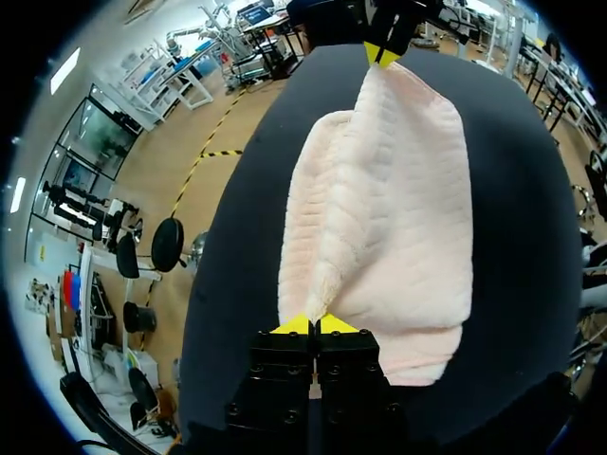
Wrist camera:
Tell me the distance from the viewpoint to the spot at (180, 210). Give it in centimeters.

~146 centimetres

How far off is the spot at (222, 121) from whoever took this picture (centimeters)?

~169 centimetres

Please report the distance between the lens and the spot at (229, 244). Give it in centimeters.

~26 centimetres

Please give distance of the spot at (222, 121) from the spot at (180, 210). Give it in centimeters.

~101 centimetres

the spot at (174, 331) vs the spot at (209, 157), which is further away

The spot at (209, 157)

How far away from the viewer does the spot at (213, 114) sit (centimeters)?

~181 centimetres

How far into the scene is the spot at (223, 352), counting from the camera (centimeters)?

~21 centimetres

